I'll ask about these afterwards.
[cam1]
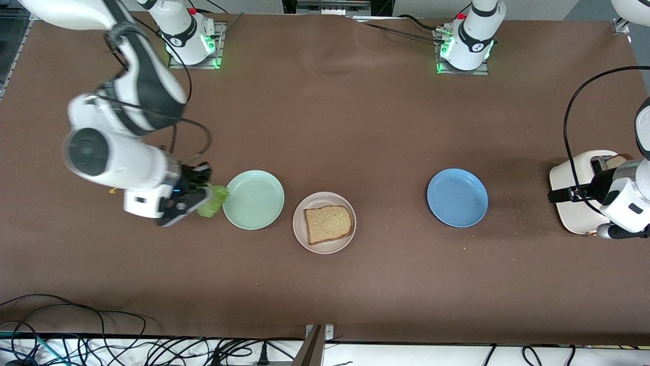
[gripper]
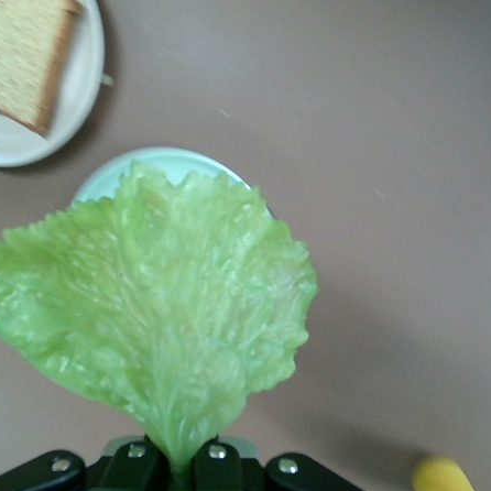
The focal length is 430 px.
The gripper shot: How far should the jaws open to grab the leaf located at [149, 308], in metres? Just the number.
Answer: 0.083
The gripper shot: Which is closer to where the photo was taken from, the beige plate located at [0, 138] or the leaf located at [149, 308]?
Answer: leaf
